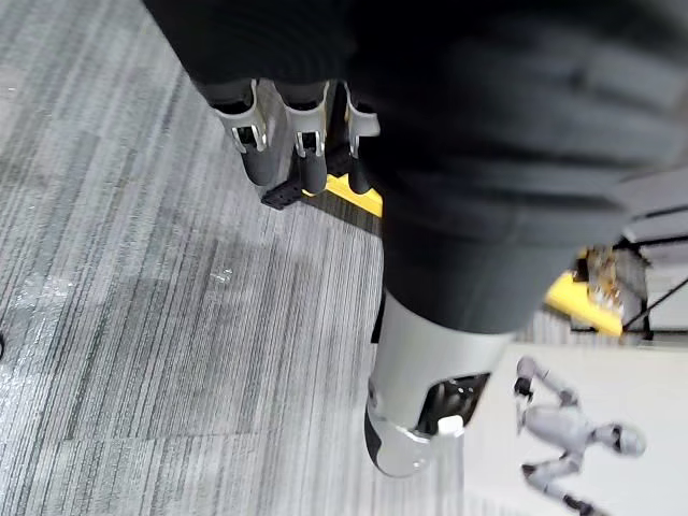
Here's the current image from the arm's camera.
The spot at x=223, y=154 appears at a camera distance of 25.1 inches.
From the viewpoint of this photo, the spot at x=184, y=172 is 23.1 inches away.
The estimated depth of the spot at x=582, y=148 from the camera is 2.1 inches.
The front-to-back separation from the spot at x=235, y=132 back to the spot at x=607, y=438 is 24.3 inches.
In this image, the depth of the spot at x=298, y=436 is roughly 26.1 inches.
